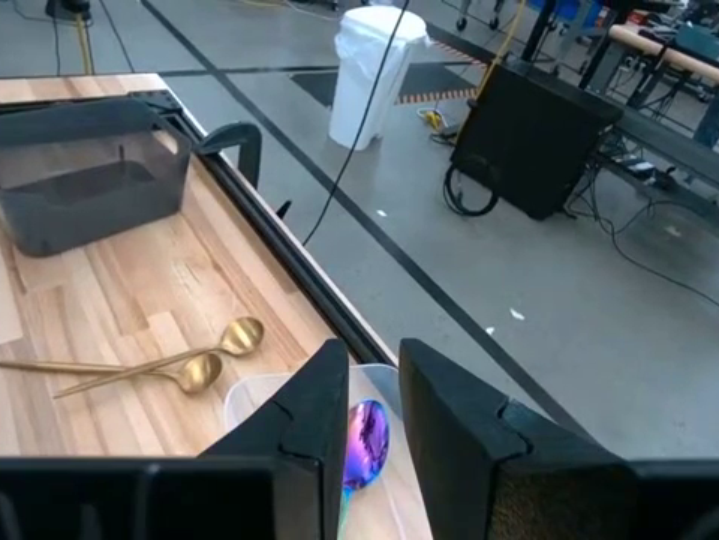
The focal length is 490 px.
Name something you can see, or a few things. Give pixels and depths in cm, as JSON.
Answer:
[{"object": "iridescent spoon", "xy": [367, 435], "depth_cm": 36.4}]

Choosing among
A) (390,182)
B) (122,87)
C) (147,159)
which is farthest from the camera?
(390,182)

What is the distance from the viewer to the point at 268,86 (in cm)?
284.3

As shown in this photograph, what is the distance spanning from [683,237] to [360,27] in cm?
204.4

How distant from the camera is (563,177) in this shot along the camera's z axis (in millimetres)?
2236

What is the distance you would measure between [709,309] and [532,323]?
993mm

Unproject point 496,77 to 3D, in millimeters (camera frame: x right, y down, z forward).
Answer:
(610, -862, 2215)

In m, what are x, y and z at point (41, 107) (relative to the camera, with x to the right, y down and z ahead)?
(-0.435, -0.222, 0.637)

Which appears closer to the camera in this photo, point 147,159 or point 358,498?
point 358,498

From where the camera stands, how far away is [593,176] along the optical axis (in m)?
2.497

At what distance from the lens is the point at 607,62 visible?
2393 millimetres

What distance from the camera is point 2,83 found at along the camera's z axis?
66.1 cm

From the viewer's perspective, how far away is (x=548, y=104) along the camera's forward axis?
2.131 metres

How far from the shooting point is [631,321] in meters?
2.031

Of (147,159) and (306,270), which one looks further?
(147,159)

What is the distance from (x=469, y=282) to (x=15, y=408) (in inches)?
68.60

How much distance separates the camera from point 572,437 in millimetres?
66

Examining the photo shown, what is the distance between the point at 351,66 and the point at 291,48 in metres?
1.351
